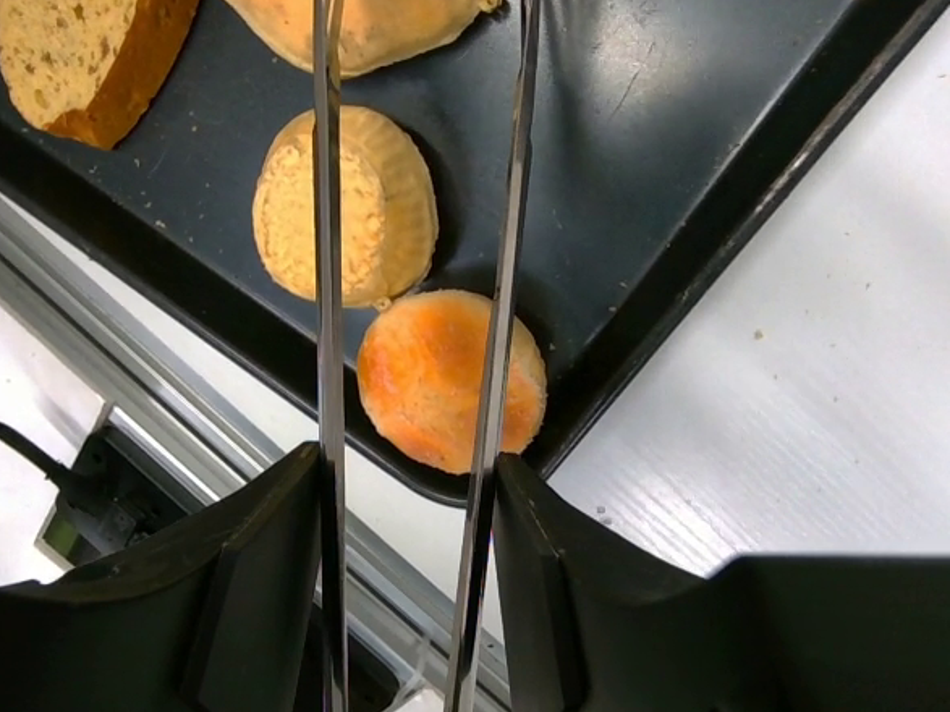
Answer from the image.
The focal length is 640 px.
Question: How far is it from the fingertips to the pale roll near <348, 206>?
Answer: The Euclidean distance from the gripper fingertips to the pale roll near <348, 206> is 3.5 in.

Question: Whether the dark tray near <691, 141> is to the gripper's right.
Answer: Yes

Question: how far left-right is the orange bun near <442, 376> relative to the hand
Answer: The lateral move that lines the hand up with the orange bun near <442, 376> is 0.4 in right.

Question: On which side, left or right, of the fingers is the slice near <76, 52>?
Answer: Measured against the claw, the slice near <76, 52> lies left.

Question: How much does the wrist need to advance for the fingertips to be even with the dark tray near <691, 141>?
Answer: In the gripper's forward direction, the gap from the tips to the dark tray near <691, 141> measures 3.9 in.

